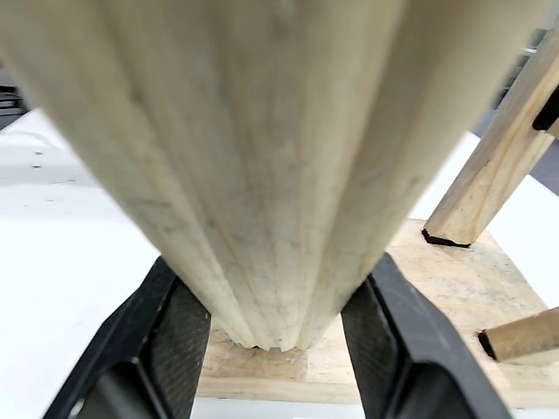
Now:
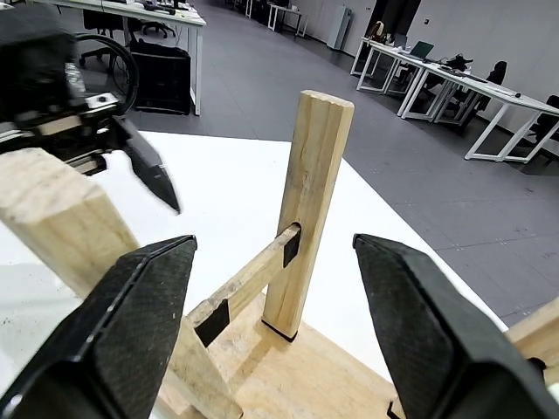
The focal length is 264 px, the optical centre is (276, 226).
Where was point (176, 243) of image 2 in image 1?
on the gripper
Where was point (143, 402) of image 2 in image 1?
on the gripper
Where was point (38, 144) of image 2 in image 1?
out of view
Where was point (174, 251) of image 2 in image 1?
on the gripper
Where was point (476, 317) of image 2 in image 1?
on the gripper
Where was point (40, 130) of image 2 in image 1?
out of view
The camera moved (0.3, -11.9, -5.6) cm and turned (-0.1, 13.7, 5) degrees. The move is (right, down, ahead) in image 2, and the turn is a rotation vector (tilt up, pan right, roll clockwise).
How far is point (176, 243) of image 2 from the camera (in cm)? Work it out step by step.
In image 1: it moves with the camera, so can't triangulate
Depth by eye ≈ 9.0 cm
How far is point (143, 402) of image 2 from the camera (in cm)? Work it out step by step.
In image 1: it moves with the camera, so can't triangulate
Depth by eye ≈ 6.6 cm
